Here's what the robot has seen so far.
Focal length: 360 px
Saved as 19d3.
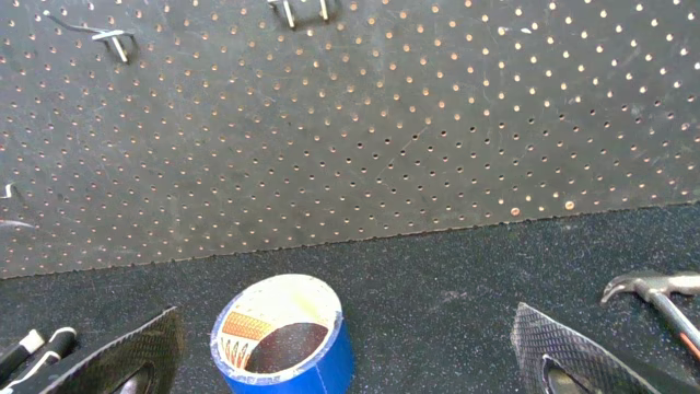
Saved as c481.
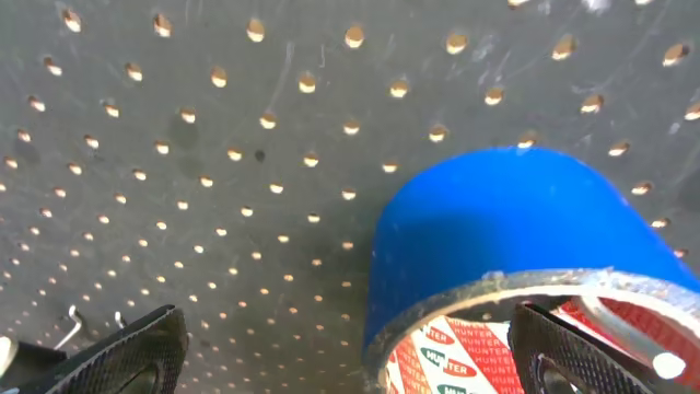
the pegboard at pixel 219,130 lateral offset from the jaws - left 4.2 centimetres
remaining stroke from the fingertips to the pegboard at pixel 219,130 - 3.6 centimetres
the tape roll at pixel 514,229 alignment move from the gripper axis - right 3.6 centimetres, up 3.2 centimetres
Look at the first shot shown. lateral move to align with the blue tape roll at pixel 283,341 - left 5.3 centimetres
